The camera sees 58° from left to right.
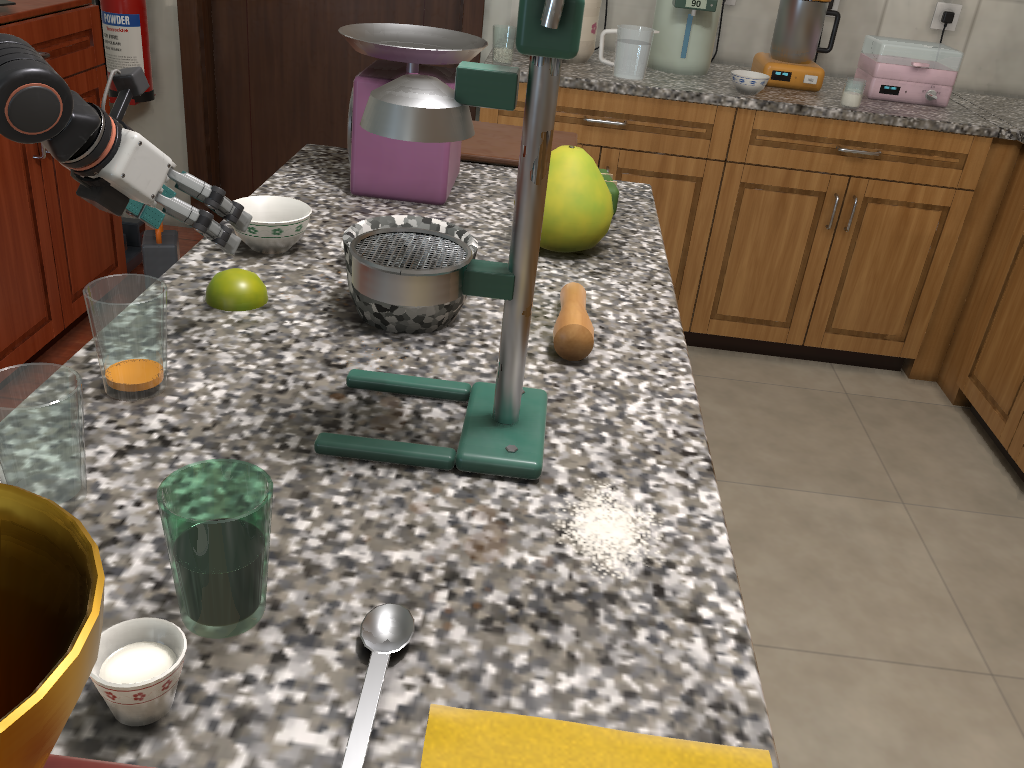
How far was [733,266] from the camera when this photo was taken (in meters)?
2.916

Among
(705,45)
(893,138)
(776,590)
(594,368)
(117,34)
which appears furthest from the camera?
(117,34)

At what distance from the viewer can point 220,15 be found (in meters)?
3.315

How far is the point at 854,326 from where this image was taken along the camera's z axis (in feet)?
9.787

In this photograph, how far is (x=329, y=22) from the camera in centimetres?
330.0

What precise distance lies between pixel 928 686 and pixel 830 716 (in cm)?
24.8

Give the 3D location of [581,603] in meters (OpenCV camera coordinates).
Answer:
(0.053, 0.168, 0.704)

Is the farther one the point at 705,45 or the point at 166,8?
the point at 166,8

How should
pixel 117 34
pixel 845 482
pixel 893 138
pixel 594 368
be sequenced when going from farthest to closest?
pixel 117 34 > pixel 893 138 > pixel 845 482 > pixel 594 368

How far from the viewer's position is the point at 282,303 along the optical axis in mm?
1123

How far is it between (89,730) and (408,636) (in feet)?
0.673

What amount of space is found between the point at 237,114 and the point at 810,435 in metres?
2.375

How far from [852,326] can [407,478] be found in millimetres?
2482

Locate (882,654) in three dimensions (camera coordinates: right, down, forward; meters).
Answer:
(0.765, 0.558, 1.900)

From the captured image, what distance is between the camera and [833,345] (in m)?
3.016

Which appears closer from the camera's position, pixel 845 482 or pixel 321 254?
pixel 321 254

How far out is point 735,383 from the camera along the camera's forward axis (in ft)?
9.569

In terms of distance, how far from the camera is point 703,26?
2.842 m

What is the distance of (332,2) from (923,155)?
2.048 meters

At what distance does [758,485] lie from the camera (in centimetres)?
241.2

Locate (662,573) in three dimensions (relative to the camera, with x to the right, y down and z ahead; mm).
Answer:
(122, 153, 745)

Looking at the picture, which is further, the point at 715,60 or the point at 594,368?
the point at 715,60

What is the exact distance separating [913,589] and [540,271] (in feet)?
4.392
